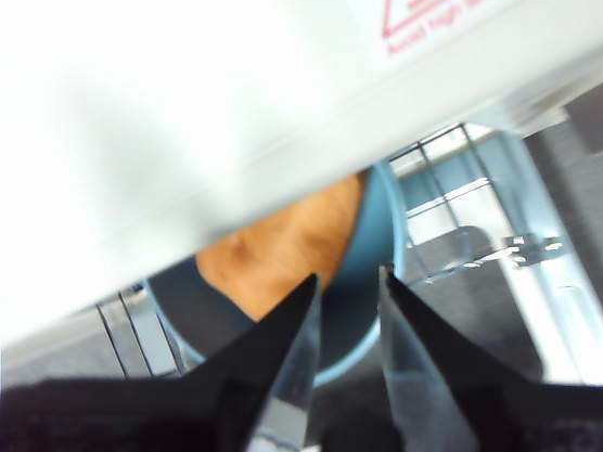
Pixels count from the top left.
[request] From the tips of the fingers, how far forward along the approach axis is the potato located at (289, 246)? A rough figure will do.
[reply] 4 centimeters.
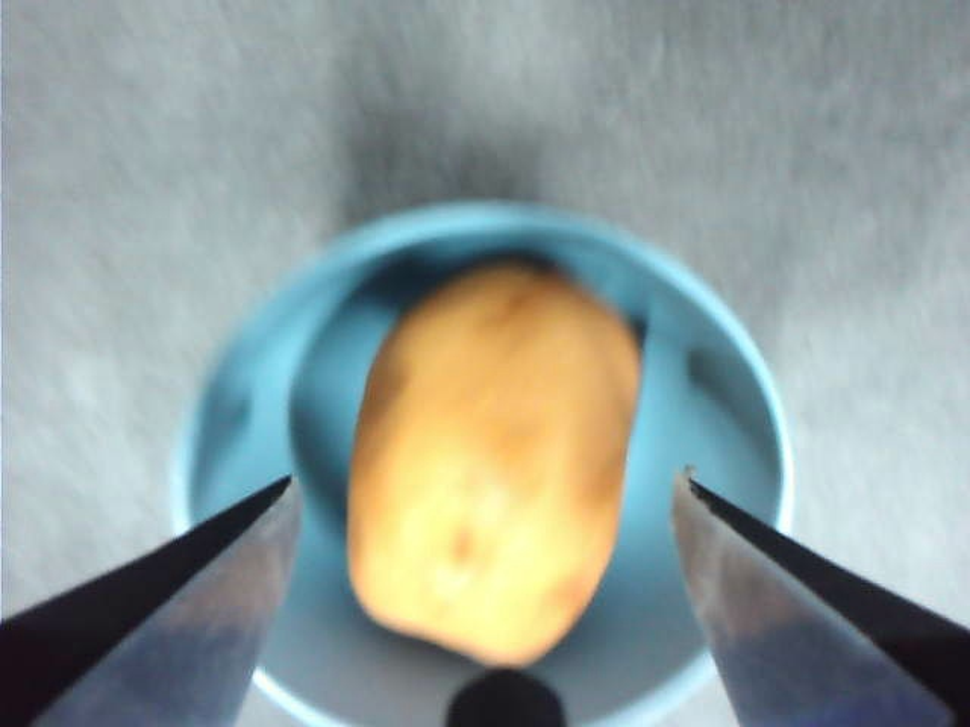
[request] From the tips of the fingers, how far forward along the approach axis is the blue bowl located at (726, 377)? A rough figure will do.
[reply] 2 centimeters.
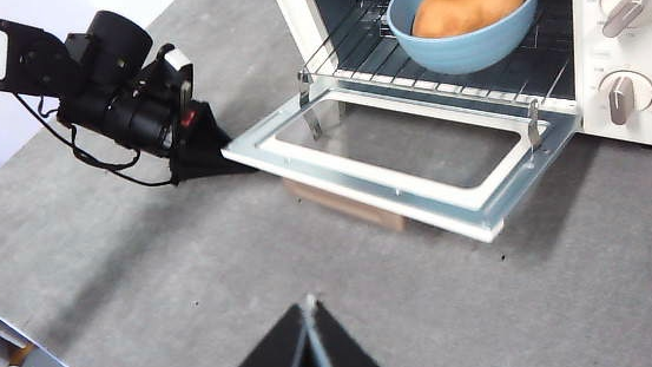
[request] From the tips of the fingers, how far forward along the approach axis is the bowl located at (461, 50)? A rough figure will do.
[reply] 30 centimeters.
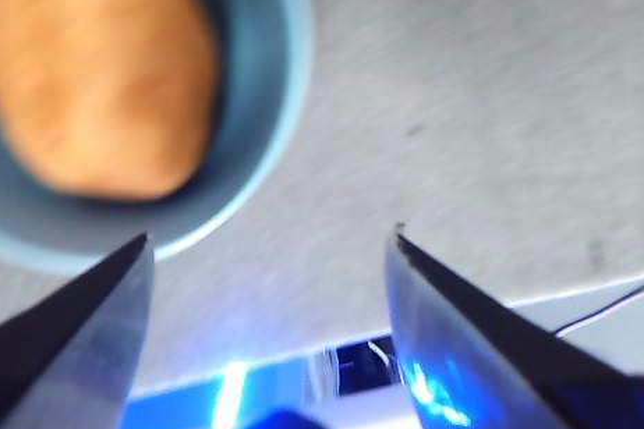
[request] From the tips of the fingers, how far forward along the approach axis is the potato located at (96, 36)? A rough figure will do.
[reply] 5 centimeters.
